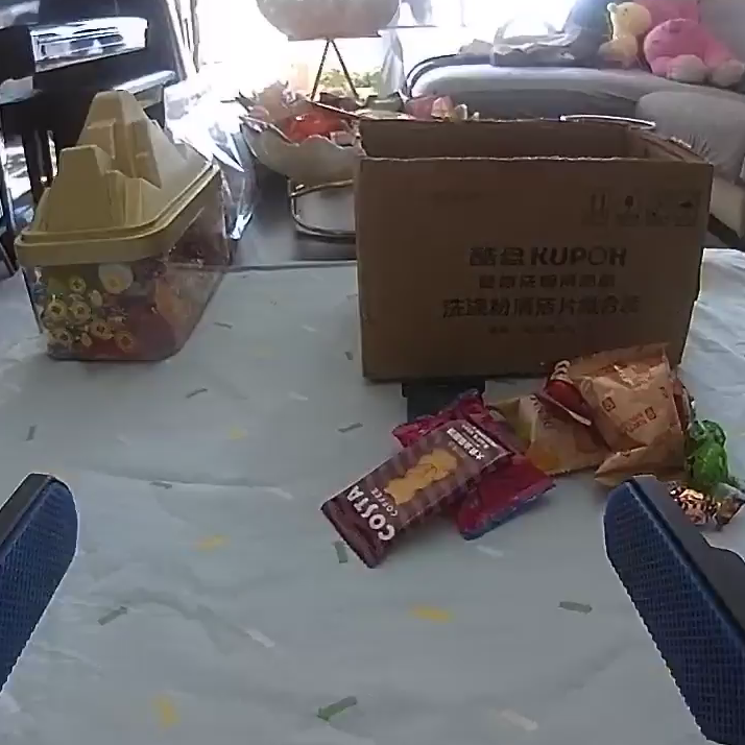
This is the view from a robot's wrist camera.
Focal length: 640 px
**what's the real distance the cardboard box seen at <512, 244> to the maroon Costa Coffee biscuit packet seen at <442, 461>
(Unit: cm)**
14.2

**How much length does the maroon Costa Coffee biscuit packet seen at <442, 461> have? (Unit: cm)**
8.8

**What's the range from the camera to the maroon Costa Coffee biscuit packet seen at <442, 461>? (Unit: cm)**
30.9

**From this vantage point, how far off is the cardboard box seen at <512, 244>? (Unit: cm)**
37.6

